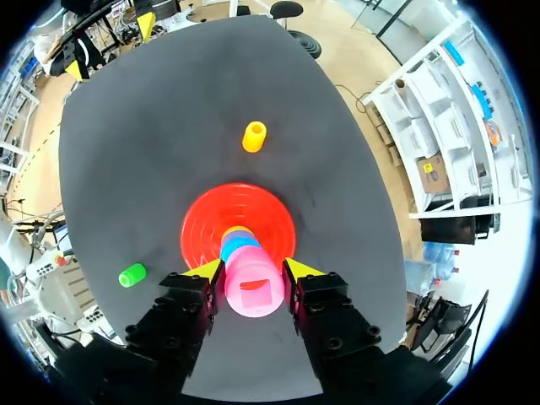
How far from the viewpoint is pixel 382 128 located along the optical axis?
112.4 cm

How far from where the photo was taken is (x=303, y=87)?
1.000ft

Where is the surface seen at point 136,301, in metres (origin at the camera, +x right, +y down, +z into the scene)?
(-0.224, 0.189, 0.223)

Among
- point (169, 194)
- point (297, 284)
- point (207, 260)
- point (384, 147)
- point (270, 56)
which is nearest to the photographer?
point (297, 284)

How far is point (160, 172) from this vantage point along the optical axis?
0.256 meters

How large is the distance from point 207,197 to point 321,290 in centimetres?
20.6

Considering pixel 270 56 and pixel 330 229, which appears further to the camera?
pixel 270 56

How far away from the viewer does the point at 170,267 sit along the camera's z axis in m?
0.242

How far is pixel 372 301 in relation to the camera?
279 millimetres

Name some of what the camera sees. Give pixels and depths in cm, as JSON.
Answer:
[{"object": "pink cylinder", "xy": [254, 290], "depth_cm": 8.4}]

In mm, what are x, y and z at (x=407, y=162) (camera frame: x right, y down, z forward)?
(1172, -276, 1035)

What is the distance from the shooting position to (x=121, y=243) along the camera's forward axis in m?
0.233

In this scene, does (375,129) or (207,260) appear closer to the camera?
(207,260)

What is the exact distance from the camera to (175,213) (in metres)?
0.253

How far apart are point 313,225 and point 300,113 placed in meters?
0.201

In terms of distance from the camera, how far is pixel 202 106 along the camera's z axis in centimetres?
27.5

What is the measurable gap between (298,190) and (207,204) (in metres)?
0.142

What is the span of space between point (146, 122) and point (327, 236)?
382mm
